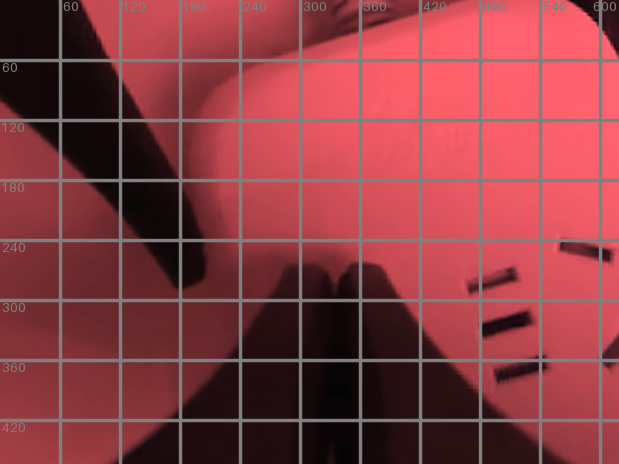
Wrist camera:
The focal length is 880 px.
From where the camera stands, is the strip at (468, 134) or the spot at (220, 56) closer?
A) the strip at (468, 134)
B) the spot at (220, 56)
A

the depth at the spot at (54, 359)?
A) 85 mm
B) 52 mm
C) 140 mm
C

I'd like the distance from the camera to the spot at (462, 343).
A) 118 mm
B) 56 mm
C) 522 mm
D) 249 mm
A

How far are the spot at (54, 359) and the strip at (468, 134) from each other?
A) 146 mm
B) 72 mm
B

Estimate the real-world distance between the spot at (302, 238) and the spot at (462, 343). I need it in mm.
26 mm.

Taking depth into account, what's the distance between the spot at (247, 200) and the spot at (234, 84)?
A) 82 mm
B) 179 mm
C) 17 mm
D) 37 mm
C

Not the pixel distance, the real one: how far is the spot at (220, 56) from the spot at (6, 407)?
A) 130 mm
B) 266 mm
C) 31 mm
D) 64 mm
D

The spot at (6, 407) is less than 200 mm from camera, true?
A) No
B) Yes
B

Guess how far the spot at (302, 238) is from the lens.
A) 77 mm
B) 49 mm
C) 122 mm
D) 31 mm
C

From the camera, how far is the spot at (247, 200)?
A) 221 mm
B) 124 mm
B

